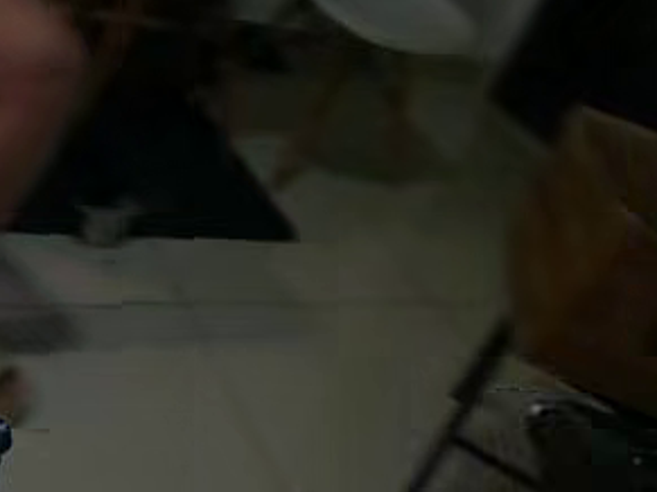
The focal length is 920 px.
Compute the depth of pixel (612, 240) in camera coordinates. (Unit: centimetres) 93.5 centimetres
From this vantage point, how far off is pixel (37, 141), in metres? 1.044 metres
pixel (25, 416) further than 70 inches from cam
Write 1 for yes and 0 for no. 0
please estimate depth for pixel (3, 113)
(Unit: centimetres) 101.7 centimetres
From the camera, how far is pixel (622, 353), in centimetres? 97.9 centimetres
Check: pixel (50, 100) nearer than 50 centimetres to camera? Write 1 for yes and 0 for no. 0
